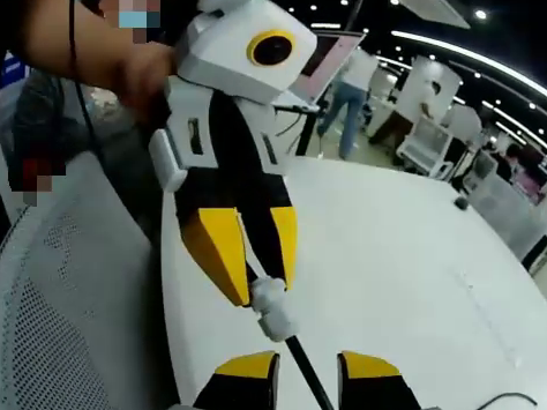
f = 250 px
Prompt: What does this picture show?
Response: A white, black and yellow gripper holds a small pale plastic part with a thin black rod or cable beside it, over a white table in a busy room, with the yellow-tipped jaws of another gripper at the bottom edge.

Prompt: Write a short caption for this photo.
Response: A gripper with yellow tips holds a small pale part above a table.

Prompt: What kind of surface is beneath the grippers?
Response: A white tabletop

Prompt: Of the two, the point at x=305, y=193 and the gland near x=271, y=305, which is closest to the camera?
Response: the gland near x=271, y=305

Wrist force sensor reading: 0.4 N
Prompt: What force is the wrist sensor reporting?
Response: The wrist sensor is reporting a force of 0.4 N.

